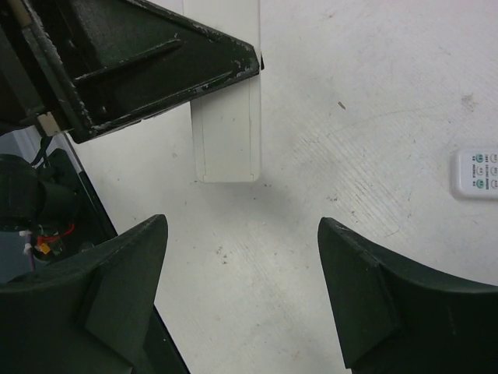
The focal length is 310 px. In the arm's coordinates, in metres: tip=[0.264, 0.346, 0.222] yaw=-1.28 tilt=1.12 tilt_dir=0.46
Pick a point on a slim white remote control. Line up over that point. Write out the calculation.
Slim white remote control: at (475, 171)
Where the gripper would land: (307, 241)
Gap right in the image ≈ 0.165 m
Gap up in the image ≈ 0.062 m
Image right, in the arm's axes = (cos(yaw), sin(yaw)) = (cos(-1.28), sin(-1.28)) = (0.287, -0.958)
Image up, in the arm's axes = (-sin(yaw), cos(yaw)) = (0.958, 0.287)
Move = gap right × image right + gap up × image up = 0.165 × (0.287, -0.958) + 0.062 × (0.958, 0.287) = (0.107, -0.140) m
Goal = tip + move = (0.264, 0.346) + (0.107, -0.140) = (0.371, 0.206) m
Distance to move = √(0.107² + (-0.140)²) = 0.176 m
Lined up to begin with (within 0.02 m)? 0.176 ≥ 0.02, so no
